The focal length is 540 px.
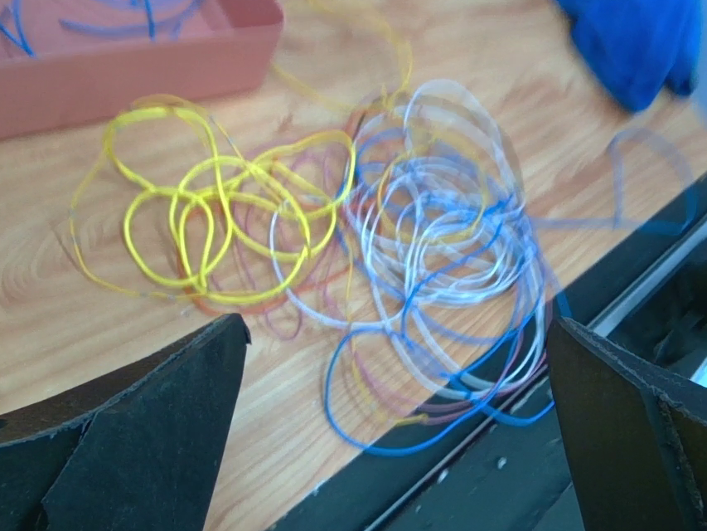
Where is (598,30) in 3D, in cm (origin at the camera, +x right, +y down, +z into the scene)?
(26.0, -24.9, 54.6)

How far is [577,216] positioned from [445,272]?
160 millimetres

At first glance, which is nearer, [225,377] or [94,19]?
[225,377]

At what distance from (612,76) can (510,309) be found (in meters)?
0.321

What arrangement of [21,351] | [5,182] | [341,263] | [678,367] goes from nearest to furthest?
[21,351]
[5,182]
[341,263]
[678,367]

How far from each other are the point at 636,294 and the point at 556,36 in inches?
11.33

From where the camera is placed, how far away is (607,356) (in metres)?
0.106

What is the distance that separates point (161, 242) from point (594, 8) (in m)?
0.510

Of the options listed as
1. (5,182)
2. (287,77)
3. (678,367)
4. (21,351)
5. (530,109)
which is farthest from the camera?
(530,109)

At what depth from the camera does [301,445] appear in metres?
0.294

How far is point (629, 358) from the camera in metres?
0.106

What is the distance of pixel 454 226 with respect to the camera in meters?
0.388

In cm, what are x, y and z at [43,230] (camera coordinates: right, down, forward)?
(-15.9, -1.8, 28.9)

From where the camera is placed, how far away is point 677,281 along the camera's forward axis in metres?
0.451

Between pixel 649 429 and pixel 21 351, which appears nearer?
pixel 649 429

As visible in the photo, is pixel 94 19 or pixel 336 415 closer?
pixel 336 415

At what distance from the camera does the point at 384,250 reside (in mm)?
360

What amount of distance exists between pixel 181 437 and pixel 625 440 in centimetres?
8.5

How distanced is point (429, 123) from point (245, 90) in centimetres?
14.6

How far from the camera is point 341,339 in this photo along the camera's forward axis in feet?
1.069

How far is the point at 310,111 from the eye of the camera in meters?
0.384

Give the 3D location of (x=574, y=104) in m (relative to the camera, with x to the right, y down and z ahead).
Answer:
(0.219, -0.158, 0.512)

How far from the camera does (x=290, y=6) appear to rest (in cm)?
41.6
